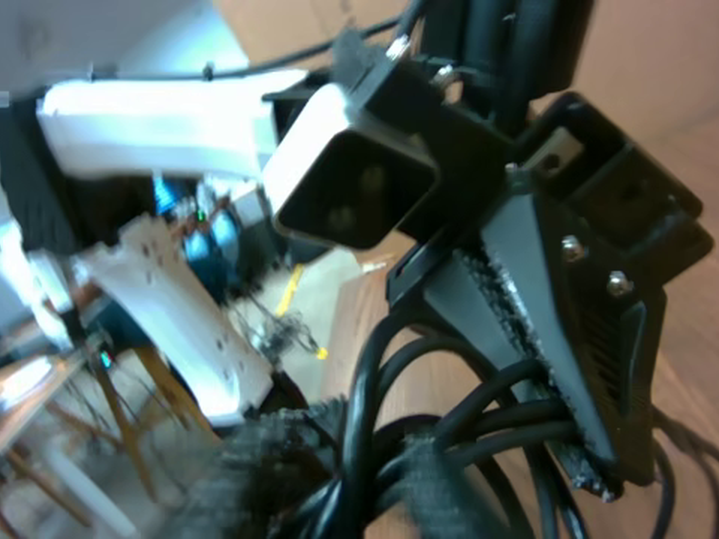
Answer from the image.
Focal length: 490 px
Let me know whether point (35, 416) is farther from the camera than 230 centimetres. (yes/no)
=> no
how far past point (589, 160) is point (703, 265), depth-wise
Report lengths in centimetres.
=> 41.6
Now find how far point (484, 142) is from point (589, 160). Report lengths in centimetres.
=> 3.4
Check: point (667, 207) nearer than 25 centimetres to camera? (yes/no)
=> yes
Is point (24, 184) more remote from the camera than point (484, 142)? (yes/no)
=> yes
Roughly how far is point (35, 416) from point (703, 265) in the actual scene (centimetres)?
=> 172.7
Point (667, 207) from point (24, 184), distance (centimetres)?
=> 39.2
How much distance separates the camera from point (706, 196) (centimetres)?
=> 68.9
